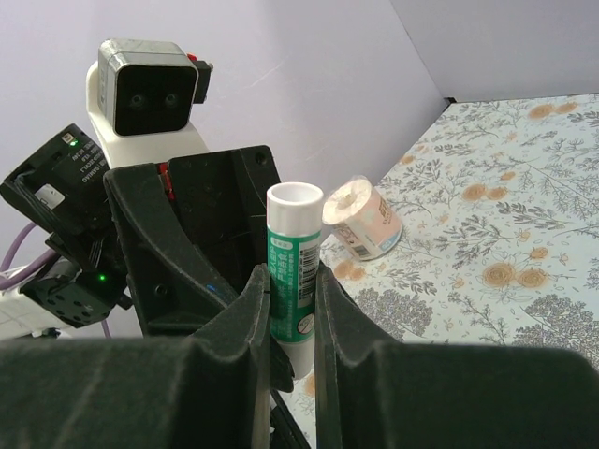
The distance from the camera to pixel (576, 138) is 55.5 cm.
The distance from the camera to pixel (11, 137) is 57.1 cm.
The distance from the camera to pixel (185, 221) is 18.4 cm.
